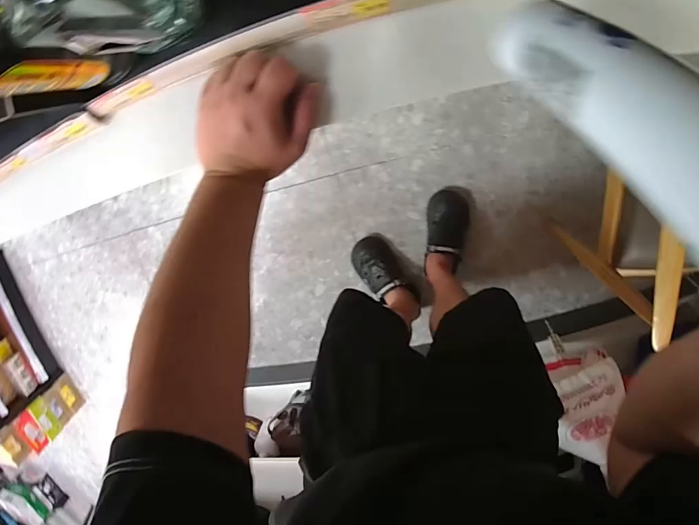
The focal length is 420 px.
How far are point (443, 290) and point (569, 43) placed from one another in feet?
3.036

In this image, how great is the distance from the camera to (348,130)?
1.129 meters

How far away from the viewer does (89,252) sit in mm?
1403

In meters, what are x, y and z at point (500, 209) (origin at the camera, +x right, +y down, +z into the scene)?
(0.441, -0.148, 1.168)

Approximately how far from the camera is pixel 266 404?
140.0cm

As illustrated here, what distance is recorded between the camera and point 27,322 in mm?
1534

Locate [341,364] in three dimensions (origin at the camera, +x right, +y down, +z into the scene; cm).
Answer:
(-1.3, 16.3, 65.8)

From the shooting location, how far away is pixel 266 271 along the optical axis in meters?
1.332

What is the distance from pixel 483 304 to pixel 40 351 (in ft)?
6.176

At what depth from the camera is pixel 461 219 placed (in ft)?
3.755

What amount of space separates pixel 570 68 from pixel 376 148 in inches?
38.55

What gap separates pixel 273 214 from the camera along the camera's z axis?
1253mm

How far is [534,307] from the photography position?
127.1 cm

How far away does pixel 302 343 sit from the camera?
4.770 feet

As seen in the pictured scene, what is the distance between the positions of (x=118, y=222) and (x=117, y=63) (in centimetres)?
117.5

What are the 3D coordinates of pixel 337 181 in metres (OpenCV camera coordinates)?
(-0.034, -0.232, 1.192)
